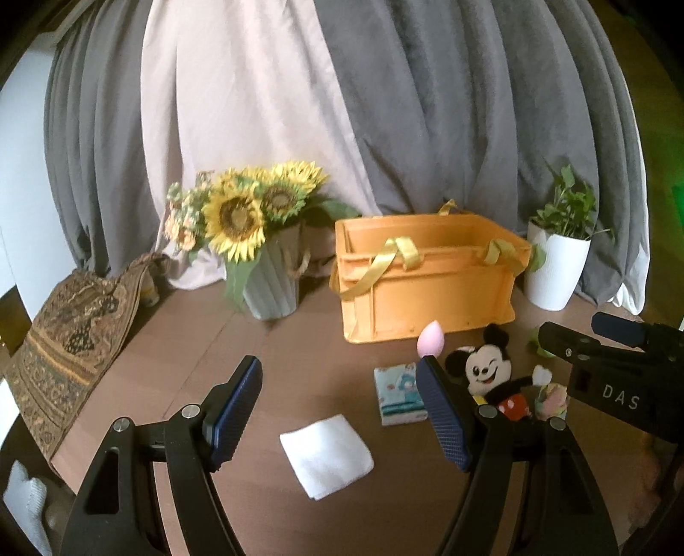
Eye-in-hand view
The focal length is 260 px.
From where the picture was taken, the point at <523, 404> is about 8 inches away.
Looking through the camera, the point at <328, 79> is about 17 inches away.
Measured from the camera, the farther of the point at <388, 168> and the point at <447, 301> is the point at <388, 168>.
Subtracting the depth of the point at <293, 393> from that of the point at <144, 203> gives 9 inches.
